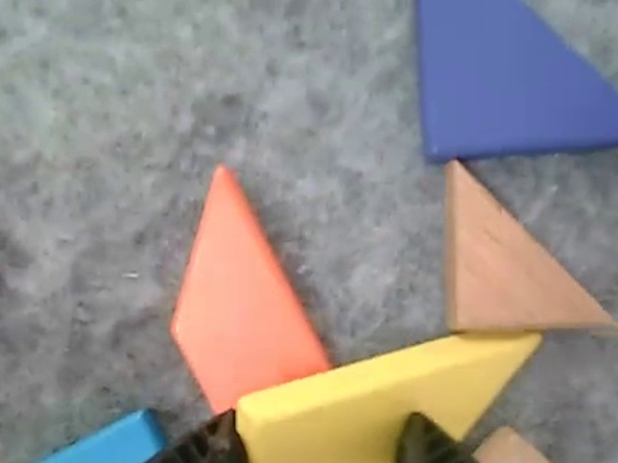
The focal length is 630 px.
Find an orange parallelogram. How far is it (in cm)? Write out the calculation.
Position in the image: (245, 296)
Edges: (171, 320), (279, 264)
Apparent span = √((279 − 171)² + (320 − 264)²) = 122 px
Physical span ≈ 2.6 cm
Distance from the camera = focal length × physical span / apparent span = 630 × 2.6 / 122 = 13.4 cm
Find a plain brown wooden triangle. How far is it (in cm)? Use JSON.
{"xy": [496, 270], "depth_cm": 13.4}
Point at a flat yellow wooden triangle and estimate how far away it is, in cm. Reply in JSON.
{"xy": [342, 445], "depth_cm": 12.4}
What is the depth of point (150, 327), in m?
0.14
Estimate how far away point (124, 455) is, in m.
0.14
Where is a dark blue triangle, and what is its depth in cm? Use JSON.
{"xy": [510, 87], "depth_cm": 13.0}
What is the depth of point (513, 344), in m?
0.14
